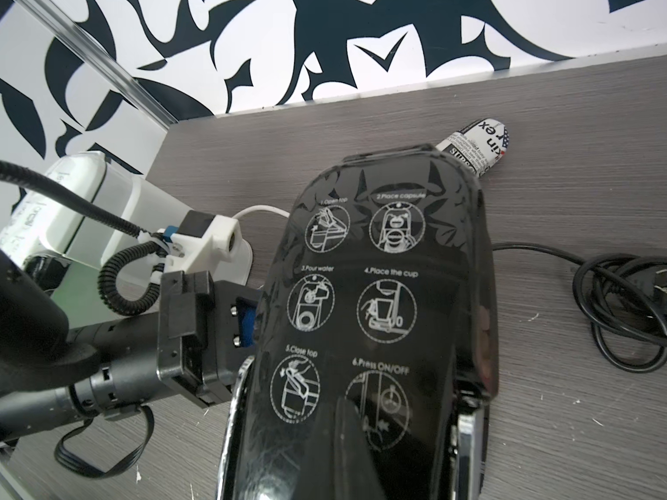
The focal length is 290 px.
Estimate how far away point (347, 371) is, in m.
0.103
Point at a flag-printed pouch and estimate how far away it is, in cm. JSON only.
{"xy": [481, 143], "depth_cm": 33.9}
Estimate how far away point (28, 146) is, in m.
0.558
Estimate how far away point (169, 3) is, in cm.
49.0
